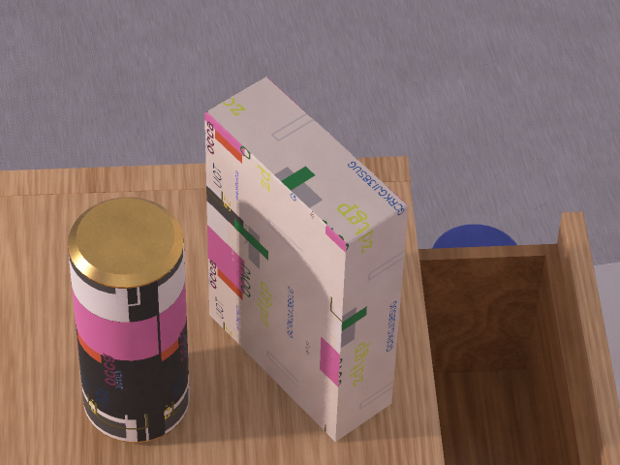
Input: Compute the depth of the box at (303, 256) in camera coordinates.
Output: ~103.9 cm
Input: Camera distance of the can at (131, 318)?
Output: ~103.3 cm
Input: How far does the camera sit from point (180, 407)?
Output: ~111.2 cm
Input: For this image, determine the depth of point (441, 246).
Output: ~149.8 cm
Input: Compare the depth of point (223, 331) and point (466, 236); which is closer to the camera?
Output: Point (223, 331)
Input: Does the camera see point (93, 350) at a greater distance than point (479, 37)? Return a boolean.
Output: False
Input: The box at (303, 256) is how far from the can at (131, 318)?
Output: ~8.4 cm
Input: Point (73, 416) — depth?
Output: ~112.7 cm
